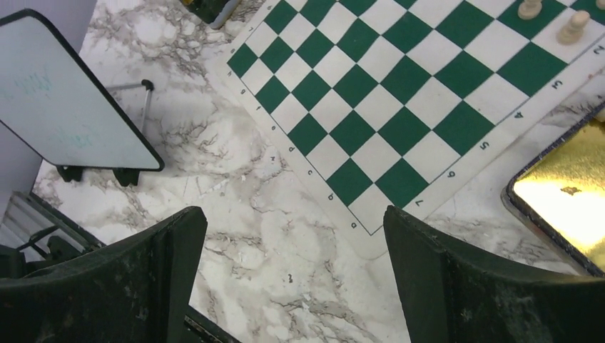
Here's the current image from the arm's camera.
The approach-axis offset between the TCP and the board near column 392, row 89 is 186 millimetres.
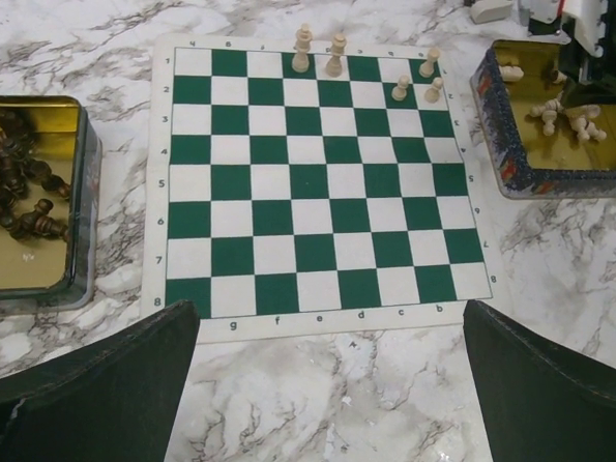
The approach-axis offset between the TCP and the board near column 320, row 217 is 221 millimetres.
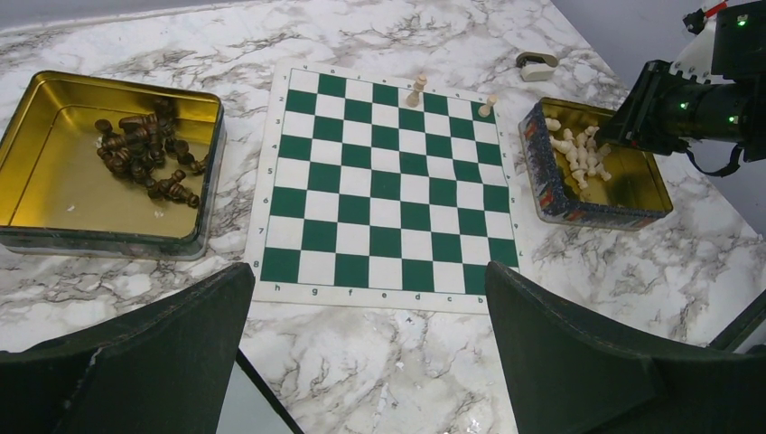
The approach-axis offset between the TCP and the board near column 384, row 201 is 239 millimetres.
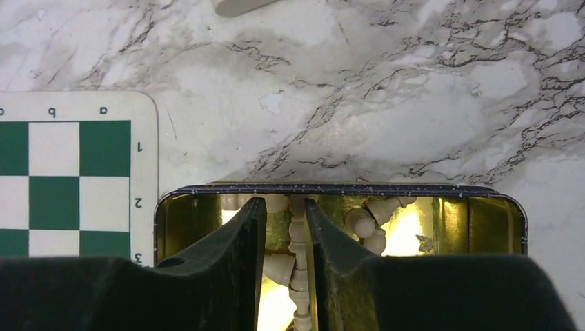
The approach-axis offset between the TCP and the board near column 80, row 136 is 64 millimetres.
